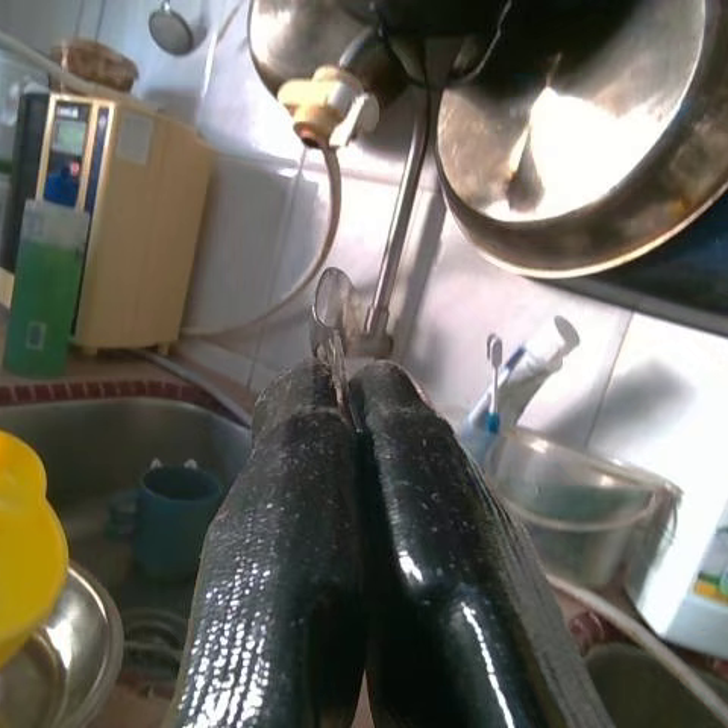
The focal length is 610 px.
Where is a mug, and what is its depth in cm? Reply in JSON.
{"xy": [164, 516], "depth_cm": 58.7}
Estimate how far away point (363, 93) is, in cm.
44.9
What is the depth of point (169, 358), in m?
0.805
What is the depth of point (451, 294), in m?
0.613
